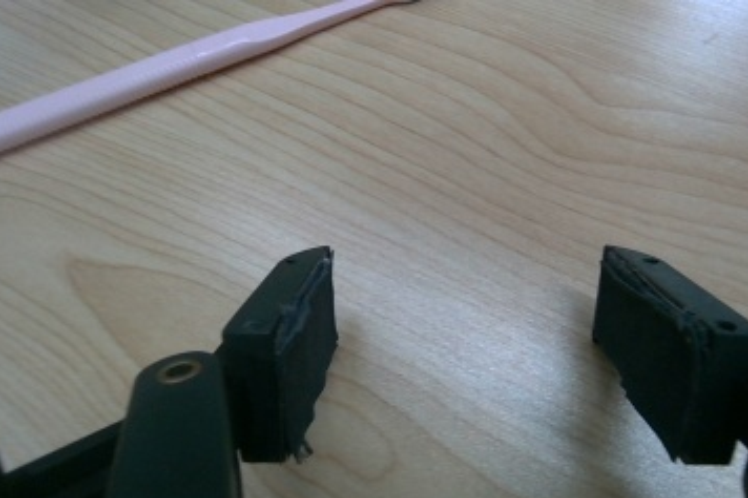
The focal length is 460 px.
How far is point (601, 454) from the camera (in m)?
0.097
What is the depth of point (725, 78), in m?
0.145
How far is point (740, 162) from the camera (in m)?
0.130
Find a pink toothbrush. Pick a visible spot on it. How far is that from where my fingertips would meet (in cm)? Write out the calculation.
Where the fingertips would meet: pixel (461, 278), depth: about 11.2 cm
Pink toothbrush: pixel (15, 125), depth: about 14.2 cm
Ahead = object depth - fingertip depth = 14.2 - 11.2 = 3.0 cm
Right of the fingertips: about -13.7 cm
Down from the fingertips: about -4.6 cm
Total distance = sqrt(ahead^2 + right^2 + down^2) = sqrt(3.0^2 + (-13.7)^2 + (-4.6)^2) = 14.8 cm
